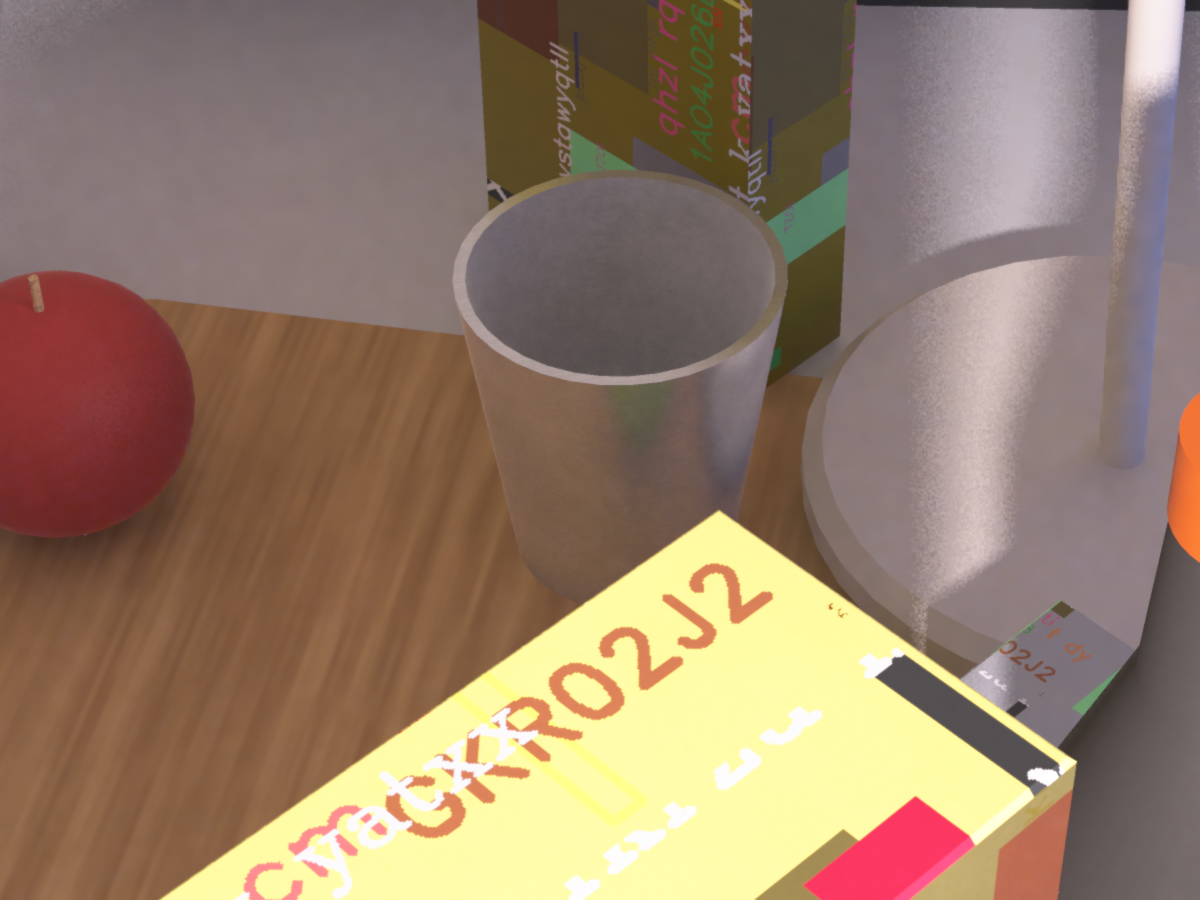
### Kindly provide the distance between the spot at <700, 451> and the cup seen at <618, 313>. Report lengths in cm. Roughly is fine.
7

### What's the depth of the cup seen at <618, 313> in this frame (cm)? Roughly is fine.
76

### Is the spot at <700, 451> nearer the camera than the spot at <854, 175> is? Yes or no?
yes

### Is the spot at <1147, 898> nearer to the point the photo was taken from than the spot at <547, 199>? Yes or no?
yes

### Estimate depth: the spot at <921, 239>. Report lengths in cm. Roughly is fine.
85

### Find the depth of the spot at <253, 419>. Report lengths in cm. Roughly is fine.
80

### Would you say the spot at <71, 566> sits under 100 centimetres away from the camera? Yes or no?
yes

